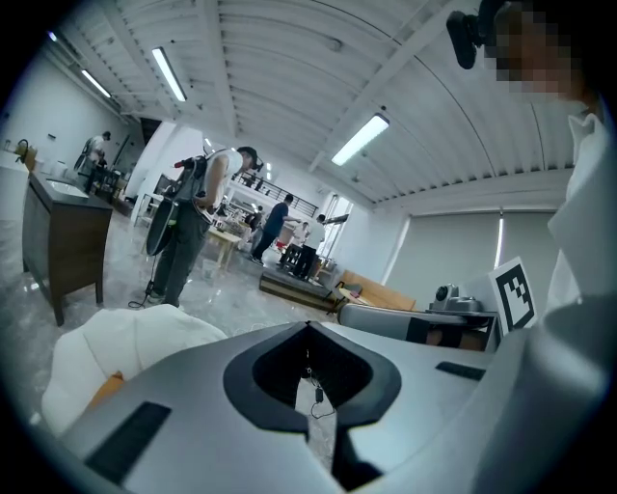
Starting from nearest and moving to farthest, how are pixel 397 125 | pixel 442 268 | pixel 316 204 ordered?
pixel 397 125 → pixel 442 268 → pixel 316 204

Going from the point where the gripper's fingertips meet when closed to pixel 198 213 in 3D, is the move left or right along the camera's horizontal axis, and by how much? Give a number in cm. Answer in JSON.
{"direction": "left", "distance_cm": 79.6}

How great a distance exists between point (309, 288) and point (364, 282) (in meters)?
1.221

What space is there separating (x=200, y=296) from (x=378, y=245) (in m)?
3.278

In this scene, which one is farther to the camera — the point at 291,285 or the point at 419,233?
the point at 291,285

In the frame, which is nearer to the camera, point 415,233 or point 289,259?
point 415,233

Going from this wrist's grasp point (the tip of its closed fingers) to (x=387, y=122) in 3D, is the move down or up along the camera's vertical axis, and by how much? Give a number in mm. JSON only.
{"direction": "up", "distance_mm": 1366}

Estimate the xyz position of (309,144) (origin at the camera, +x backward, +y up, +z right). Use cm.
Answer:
(-246.4, 199.4, 6.0)

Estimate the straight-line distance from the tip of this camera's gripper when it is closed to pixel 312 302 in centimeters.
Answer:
295.6

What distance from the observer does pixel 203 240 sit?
104.4 cm

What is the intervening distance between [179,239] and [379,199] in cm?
383.8

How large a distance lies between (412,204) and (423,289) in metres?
1.623

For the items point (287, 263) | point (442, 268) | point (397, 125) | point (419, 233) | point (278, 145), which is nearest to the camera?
point (397, 125)

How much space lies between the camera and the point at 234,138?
266.6 centimetres

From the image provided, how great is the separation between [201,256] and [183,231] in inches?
85.09

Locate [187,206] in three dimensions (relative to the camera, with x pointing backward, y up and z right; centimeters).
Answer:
(-85.6, 29.3, -85.5)

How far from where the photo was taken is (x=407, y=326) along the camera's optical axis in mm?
86

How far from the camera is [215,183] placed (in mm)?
858

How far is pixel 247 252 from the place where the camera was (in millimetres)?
3720

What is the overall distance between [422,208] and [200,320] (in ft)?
11.009

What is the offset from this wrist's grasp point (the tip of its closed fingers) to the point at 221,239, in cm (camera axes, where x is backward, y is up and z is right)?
(-171.0, 16.2, -117.2)

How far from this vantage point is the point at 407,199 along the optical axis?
8.346ft

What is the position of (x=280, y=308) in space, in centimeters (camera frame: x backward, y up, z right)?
(-221.4, -97.0, -42.8)

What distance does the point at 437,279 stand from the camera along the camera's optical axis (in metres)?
1.737

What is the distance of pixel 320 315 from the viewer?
2569 mm

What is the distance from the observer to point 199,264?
224.2 cm

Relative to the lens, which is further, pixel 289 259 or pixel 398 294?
pixel 289 259
